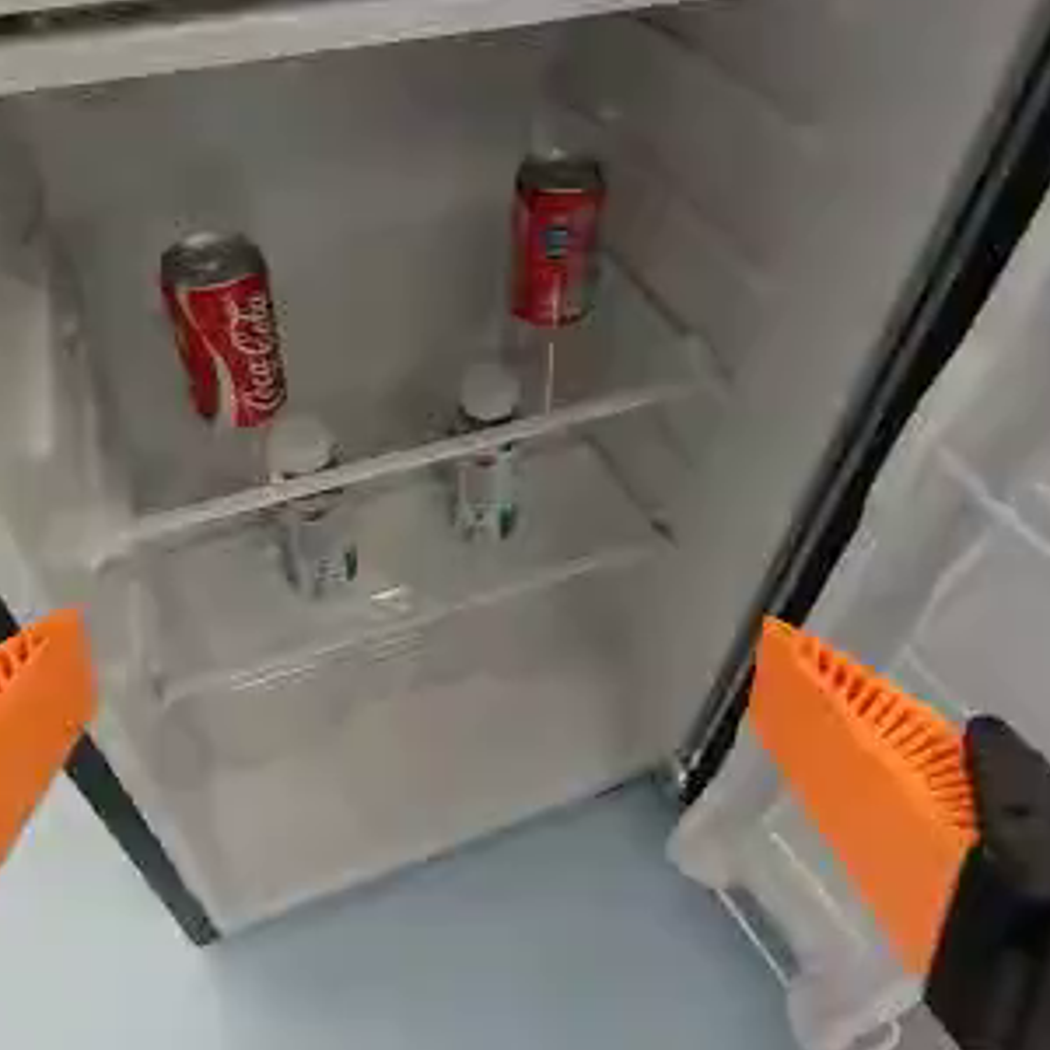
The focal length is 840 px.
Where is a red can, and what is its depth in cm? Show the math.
Pixel: (215, 288)
Opposite edges: (206, 231), (239, 428)
Size in pixels = √((239 − 206)² + (428 − 231)²) = 200 px
Real size ≈ 11.3 cm
Depth = focal length × real size / size in pixels = 840 × 11.3 / 200 = 47.5 cm
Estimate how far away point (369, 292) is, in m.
0.707
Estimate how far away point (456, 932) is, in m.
0.673
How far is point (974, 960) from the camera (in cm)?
11.2
